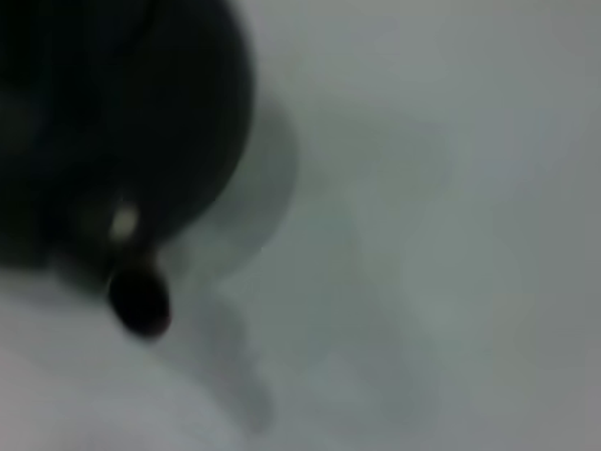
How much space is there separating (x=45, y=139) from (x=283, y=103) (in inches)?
5.28

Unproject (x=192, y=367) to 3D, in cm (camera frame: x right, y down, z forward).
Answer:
(-3.6, 4.8, 29.5)

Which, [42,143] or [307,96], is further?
[307,96]

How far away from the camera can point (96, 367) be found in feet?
0.951

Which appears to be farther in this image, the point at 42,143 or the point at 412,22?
the point at 412,22

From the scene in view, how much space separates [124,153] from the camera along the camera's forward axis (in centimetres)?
25.2

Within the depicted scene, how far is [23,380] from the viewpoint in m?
0.284

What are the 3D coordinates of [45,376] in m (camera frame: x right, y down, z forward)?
(-0.083, 0.049, 0.286)

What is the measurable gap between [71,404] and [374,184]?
0.142 m

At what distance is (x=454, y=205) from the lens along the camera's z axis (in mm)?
346

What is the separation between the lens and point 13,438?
27.4 cm

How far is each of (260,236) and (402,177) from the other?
0.065m

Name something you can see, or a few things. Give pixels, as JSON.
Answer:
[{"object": "teapot", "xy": [33, 81]}]

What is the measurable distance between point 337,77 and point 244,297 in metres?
0.112

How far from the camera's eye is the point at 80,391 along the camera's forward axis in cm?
28.5

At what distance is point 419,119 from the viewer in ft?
1.200

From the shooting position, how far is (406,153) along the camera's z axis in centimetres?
35.6

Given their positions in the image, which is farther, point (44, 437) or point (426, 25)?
point (426, 25)
